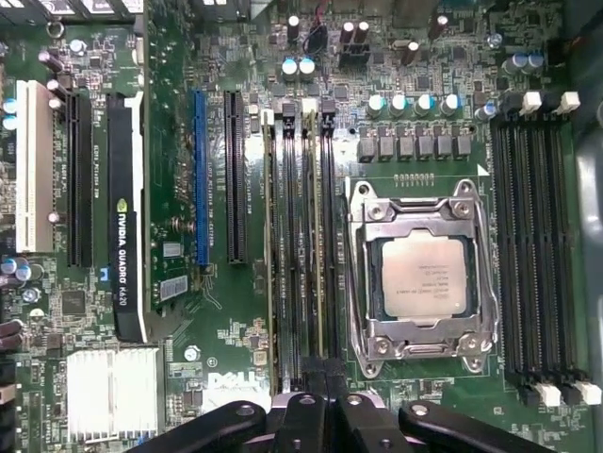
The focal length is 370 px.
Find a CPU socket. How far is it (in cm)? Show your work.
Location: (423, 275)
Edges: (419, 197), (423, 356)
Apparent span = sqrt((423 - 419)^2 + (356 - 197)^2) = 159 px
Real span: about 8.3 cm
Depth = focal length * real span / apparent span = 370 * 8.3 / 159 = 19.3 cm
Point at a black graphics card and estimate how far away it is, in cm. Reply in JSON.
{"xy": [127, 216], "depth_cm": 12.8}
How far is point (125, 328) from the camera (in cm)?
12.8
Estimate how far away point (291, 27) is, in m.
0.195
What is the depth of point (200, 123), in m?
0.194
